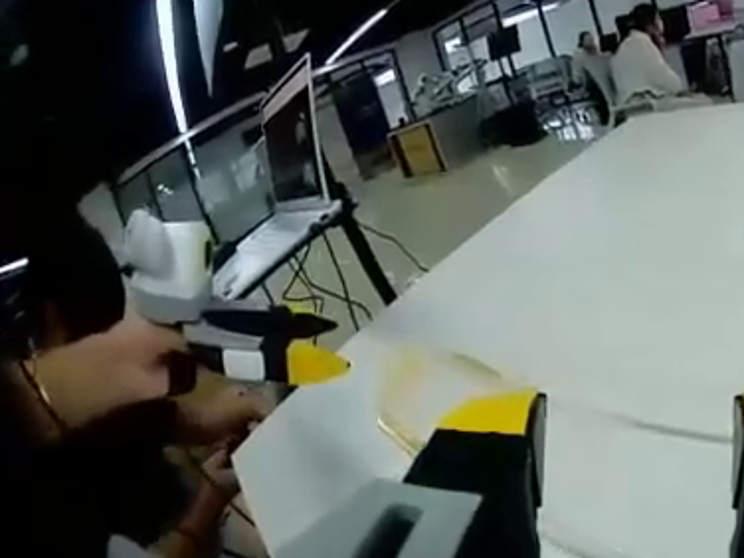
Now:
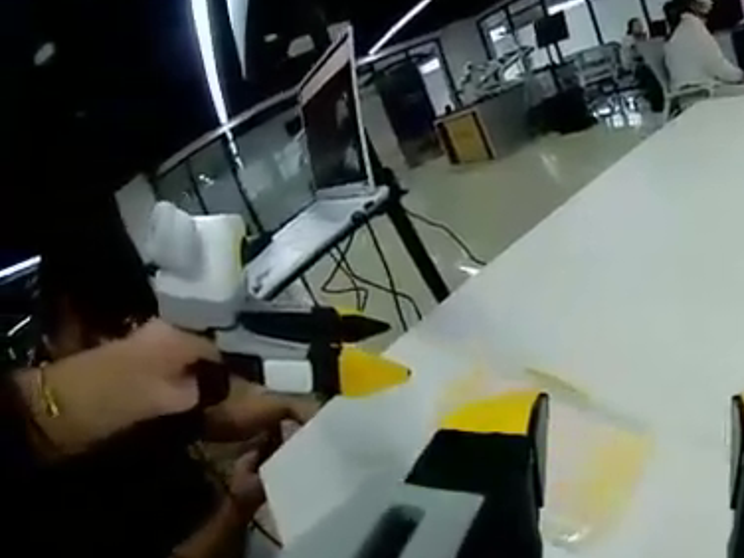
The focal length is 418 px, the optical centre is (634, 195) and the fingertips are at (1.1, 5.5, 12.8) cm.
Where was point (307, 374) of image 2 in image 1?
[260, 364]
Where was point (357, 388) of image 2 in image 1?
[303, 377]
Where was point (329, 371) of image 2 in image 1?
[279, 361]
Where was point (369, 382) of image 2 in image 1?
[314, 372]
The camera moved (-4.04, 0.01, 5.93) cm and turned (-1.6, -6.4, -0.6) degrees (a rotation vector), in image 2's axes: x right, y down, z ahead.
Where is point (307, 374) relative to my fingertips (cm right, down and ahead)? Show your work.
In image 1: (260, 364)
Lens distortion: too large to triangulate
Depth by eye ≈ 17.2 cm
Right of the camera ≈ -19.2 cm
Down from the camera ≈ 10.6 cm
From the fingertips = (right, down, depth) - fingertips = (-19.2, 10.6, 17.2) - (1.1, 5.5, 12.8) = (-20.3, 5.1, 4.4) cm
Between the fingers? no
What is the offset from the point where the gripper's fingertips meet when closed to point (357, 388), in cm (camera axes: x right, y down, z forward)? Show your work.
In image 1: (303, 377)
Lens distortion: too large to triangulate
Depth by eye ≈ 19.3 cm
Right of the camera ≈ -16.9 cm
Down from the camera ≈ 11.8 cm
From the fingertips = (right, down, depth) - fingertips = (-16.9, 11.8, 19.3) - (1.1, 5.5, 12.8) = (-18.0, 6.3, 6.5) cm
Between the fingers? no
